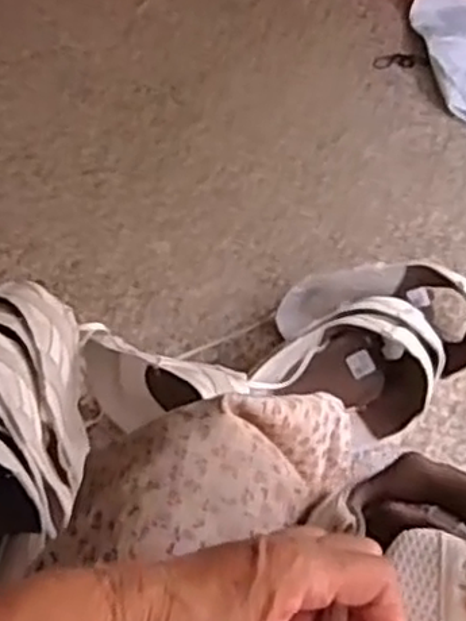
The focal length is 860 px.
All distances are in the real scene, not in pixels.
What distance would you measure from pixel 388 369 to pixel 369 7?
78.2 centimetres

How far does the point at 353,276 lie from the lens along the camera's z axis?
40.28 inches

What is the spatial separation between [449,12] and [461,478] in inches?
47.29

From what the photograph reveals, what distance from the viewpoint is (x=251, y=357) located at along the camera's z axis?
1037mm

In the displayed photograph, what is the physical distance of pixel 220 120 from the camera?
4.238ft

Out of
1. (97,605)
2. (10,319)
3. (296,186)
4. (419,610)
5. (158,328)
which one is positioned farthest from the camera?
(296,186)

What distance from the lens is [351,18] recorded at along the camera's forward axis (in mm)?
1481

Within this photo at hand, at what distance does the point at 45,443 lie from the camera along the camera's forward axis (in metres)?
0.834

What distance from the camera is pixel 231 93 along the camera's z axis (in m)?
1.337

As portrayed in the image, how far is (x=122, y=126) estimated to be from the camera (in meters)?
1.261

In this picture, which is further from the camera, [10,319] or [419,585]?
[10,319]

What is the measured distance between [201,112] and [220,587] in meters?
1.034

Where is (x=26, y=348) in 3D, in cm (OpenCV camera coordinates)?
(-20.8, 3.9, 85.6)

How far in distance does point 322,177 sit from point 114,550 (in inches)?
35.04

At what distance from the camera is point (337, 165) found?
1.252 m

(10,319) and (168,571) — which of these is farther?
(10,319)

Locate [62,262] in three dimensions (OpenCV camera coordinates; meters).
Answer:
(-0.218, -0.062, 1.086)

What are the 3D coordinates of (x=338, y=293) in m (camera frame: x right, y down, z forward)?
(0.125, -0.021, 1.034)

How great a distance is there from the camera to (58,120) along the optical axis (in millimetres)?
1243

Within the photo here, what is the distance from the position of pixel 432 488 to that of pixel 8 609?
23.0 cm

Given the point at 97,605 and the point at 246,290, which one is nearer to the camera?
the point at 97,605

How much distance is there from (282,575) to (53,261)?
0.787 metres

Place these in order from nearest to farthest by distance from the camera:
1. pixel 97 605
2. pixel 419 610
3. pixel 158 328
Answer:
pixel 97 605, pixel 419 610, pixel 158 328
